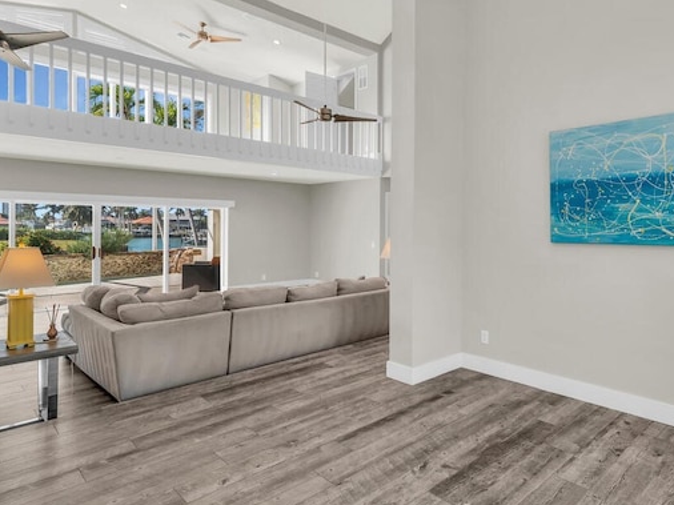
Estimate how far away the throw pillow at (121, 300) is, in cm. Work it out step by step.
Opposite edges: (104, 315), (133, 290)
True size ≈ 32.4 cm
Size in pixels = sqrt((133 - 104)^2 + (315 - 290)^2) = 38 px
Focal length ≈ 440 px
Depth = focal length * true size / size in pixels = 440 * 32.4 / 38 = 375.2 cm
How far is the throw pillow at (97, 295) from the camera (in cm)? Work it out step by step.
Opposite edges: (104, 284), (90, 309)
True size ≈ 26.0 cm
Size in pixels = sqrt((104 - 90)^2 + (309 - 284)^2) = 29 px
Depth = focal length * true size / size in pixels = 440 * 26.0 / 29 = 394.5 cm
